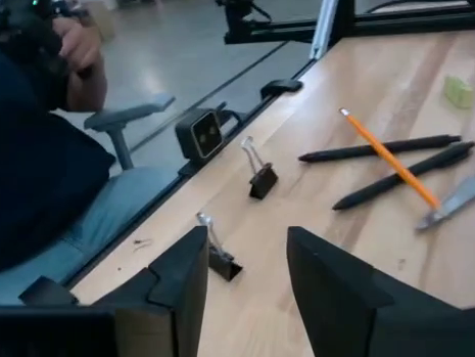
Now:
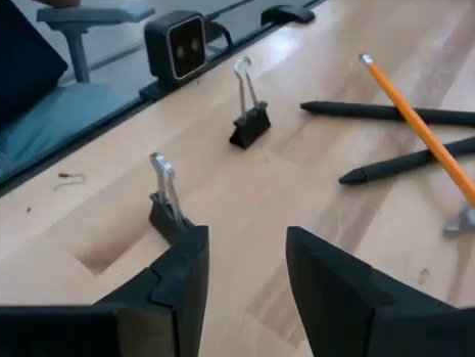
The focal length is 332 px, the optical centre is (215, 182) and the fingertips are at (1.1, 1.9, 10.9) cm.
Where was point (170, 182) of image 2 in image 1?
[211, 229]
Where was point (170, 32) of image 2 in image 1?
[193, 127]
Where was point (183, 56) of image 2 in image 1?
[205, 141]
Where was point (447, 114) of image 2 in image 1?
[412, 142]
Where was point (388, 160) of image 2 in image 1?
[368, 186]
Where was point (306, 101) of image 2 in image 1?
[302, 155]
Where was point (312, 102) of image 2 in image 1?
[306, 155]
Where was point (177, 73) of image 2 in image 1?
[203, 153]
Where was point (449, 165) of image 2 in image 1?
[410, 181]
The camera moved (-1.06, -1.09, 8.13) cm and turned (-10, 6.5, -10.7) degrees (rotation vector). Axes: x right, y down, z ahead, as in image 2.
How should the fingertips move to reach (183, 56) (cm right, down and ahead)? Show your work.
In image 1: (205, 141)
Lens distortion: small
Without the rotation = (205, 141) rotated by (10, -6.5, 10.7) degrees = (180, 75)
Disparity in y = 75 - 56 = 19 px
Pixels from centre = 75 - 182 = -107 px
Depth = (focal length × move down - pixels from centre × move ahead) / disparity = (332 × (-1.09) - (-107) × 8.13) / 19 = (-361.88 - (-869.91)) / 19 = 508.03 / 19 = 26.7 cm
Right of the camera = (x - centre x) × depth / focal length = (183 - 215) × 26.7 / 332 = -2.6 cm
Down from the camera = (y - centre y) × depth / focal length = (56 - 182) × 26.7 / 332 = -10.1 cm
From the fingertips = (right, down, depth) - fingertips = (-2.6, -10.1, 26.7) - (1.1, 1.9, 10.9) = (-3.7, -12.0, 15.8) cm
Between the fingers? no
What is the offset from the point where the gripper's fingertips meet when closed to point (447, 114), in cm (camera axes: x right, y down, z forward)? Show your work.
In image 1: (412, 142)
Lens distortion: small
Without the rotation = (412, 142) rotated by (10, -6.5, 10.7) degrees = (378, 119)
Disparity in x = 378 - 447 = -69 px
Pixels from centre = 378 - 215 = 163 px
Depth = (focal length × move right - pixels from centre × move ahead) / disparity = (332 × (-1.06) - 163 × 8.13) / (-69) = (-351.92 - 1325.19) / (-69) = -1677.11 / (-69) = 24.3 cm
Right of the camera ≈ 17.2 cm
Down from the camera ≈ -5.1 cm
From the fingertips = (right, down, depth) - fingertips = (17.2, -5.1, 24.3) - (1.1, 1.9, 10.9) = (16.1, -7.0, 13.4) cm
Between the fingers? no
